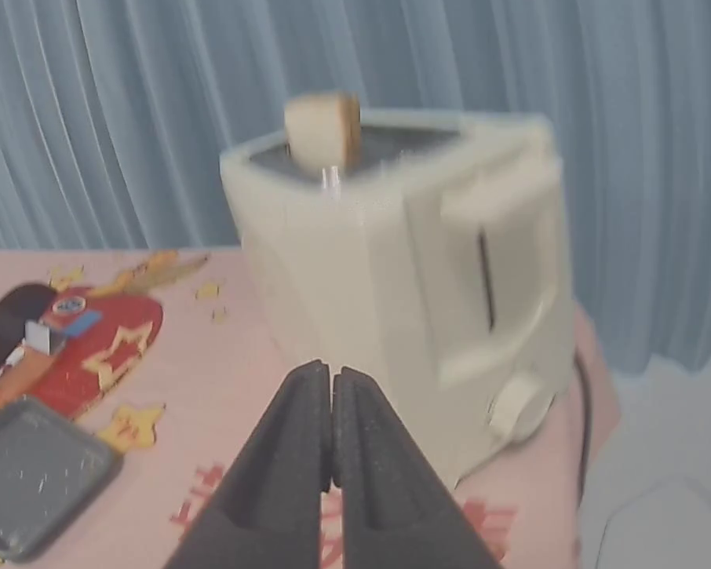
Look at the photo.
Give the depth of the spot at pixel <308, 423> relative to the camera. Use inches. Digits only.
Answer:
3.1
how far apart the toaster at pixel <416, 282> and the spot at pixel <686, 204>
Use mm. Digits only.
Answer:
1014
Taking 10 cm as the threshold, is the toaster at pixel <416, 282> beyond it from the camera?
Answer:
yes
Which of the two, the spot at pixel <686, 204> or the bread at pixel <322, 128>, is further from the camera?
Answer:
spot at pixel <686, 204>
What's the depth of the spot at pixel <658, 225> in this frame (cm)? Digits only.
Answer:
83.8
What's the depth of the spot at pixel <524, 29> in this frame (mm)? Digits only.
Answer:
696
